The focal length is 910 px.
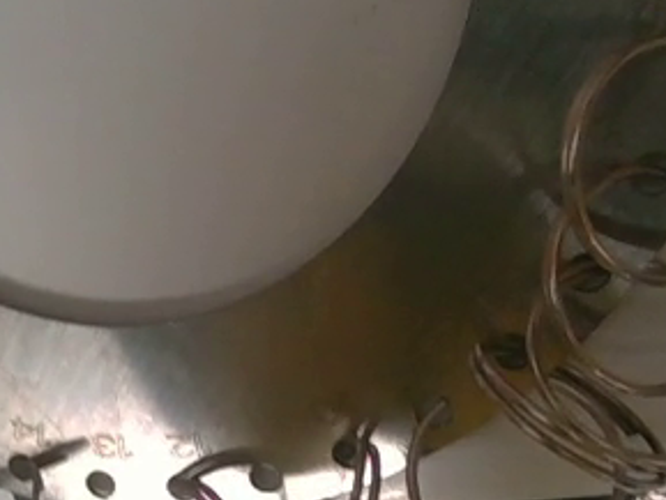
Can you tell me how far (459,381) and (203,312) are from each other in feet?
0.102

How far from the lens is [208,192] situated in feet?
0.348

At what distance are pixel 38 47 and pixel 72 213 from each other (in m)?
0.019

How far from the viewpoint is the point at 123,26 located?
0.103 metres

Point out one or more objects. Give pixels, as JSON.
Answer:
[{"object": "keyring", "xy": [570, 171]}]

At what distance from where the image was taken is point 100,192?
0.355 feet

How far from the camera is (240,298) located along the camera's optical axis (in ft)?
0.354

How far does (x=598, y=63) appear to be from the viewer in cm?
9.4

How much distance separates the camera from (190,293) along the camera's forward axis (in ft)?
0.359

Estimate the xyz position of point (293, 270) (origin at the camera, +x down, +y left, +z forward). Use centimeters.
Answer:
(0.2, 0.5, 10.5)

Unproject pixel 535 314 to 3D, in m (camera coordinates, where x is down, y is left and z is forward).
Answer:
(0.007, -0.021, 0.100)

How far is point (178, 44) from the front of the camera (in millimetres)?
103

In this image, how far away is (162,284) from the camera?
0.360ft

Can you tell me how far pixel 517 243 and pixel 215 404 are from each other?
0.133 ft

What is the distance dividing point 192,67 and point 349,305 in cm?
3.2
